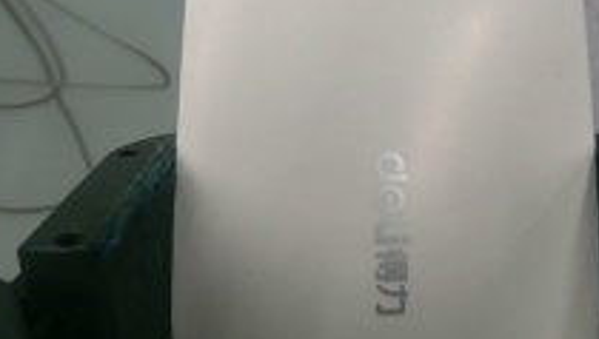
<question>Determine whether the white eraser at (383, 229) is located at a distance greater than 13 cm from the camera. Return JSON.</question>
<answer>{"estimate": false}</answer>
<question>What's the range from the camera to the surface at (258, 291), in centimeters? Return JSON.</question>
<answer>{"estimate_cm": 9.2}</answer>
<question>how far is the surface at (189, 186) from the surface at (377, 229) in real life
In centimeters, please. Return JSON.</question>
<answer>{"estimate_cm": 2.9}</answer>
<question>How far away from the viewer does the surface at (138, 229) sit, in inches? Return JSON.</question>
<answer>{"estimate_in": 3.3}</answer>
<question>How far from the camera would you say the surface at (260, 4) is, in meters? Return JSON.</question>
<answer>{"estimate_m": 0.100}</answer>
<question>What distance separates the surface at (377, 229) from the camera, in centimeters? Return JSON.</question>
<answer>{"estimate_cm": 9.1}</answer>
